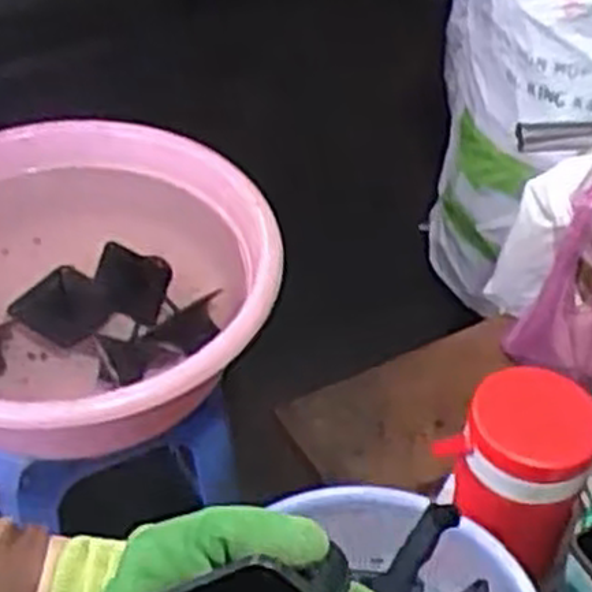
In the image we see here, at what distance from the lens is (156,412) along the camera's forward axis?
0.969 metres

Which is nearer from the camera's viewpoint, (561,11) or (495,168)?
(561,11)

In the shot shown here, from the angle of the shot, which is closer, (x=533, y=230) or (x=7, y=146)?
(x=533, y=230)

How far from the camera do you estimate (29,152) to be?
1.221m

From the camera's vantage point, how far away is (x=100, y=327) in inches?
43.42

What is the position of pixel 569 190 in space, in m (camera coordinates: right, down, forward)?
(0.270, -0.104, 1.030)

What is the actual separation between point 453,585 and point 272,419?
1.103 ft

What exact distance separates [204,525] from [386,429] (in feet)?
2.152

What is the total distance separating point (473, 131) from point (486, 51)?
13.5 cm

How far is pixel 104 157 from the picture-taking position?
1213mm

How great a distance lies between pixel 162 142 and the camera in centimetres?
120.5

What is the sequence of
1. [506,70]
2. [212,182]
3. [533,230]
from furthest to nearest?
1. [506,70]
2. [212,182]
3. [533,230]

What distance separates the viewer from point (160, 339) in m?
1.075

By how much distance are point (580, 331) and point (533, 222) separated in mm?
121

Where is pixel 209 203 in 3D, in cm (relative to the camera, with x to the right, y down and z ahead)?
(-9.8, -10.5, 118.1)

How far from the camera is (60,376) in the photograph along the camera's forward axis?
3.513 feet

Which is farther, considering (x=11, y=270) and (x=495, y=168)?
(x=495, y=168)

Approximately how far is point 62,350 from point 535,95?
66.1 cm

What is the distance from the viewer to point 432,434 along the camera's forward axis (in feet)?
3.486

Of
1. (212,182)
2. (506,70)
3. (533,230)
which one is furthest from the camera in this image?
(506,70)

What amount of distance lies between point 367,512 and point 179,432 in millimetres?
331

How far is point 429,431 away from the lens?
1.061 m

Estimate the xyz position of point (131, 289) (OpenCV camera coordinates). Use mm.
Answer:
(-180, -7, 1138)
